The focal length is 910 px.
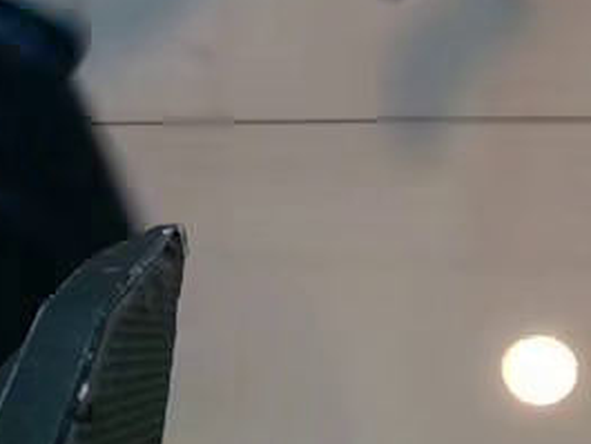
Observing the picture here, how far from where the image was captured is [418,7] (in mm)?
734

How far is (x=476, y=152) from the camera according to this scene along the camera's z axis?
69.8cm

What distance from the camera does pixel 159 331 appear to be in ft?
0.32

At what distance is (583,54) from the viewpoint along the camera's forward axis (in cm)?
70.6

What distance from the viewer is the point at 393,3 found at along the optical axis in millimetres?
736

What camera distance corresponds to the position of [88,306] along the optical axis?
0.292ft
